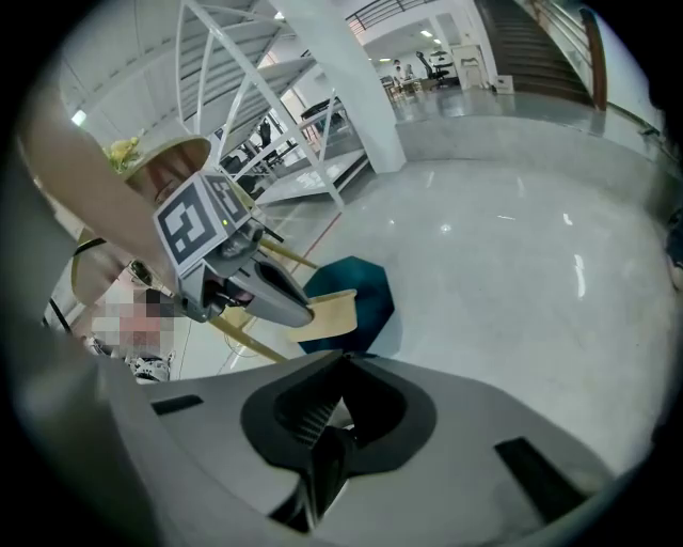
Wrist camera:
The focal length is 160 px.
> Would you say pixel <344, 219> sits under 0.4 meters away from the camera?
No.
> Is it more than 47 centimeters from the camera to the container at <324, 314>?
No.
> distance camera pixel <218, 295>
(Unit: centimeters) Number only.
14.8
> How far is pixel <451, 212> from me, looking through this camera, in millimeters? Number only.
653
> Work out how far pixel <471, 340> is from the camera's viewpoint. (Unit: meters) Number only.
0.374
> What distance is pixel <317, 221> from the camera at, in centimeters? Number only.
117.4
